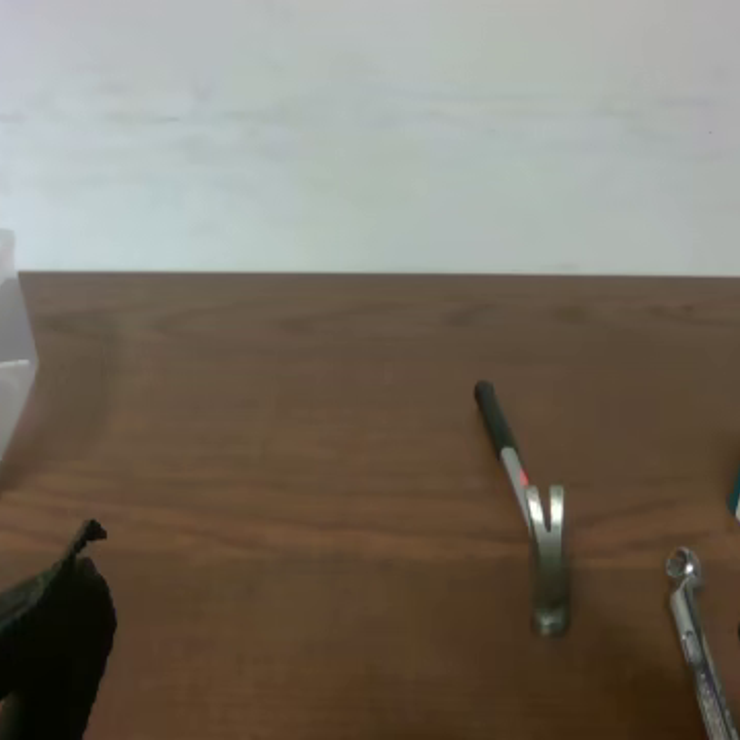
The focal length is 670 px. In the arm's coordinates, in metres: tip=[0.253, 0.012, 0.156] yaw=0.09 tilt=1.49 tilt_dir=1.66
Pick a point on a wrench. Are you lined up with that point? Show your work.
Wrench: at (683, 564)
Where the gripper would land if it went straight down: below the picture
Offset right in the picture: about 0.117 m
Offset up in the picture: about 0.165 m
Picture right, in the arm's axes = (cos(yaw), sin(yaw)) = (cos(0.09), sin(0.09)) = (0.996, 0.090)
Picture up, in the arm's axes = (-sin(yaw), cos(yaw)) = (-0.090, 0.996)
Move = offset right * picture right + offset up * picture up = 0.117 * (0.996, 0.090) + 0.165 * (-0.090, 0.996) = (0.102, 0.175) m
New position = tip + move = (0.253, 0.012) + (0.102, 0.175) = (0.355, 0.187) m
Distance to move = sqrt(0.102^2 + 0.175^2) = 0.203 m
Lined up (within 0.02 m)? 0.203 >= 0.02, so no
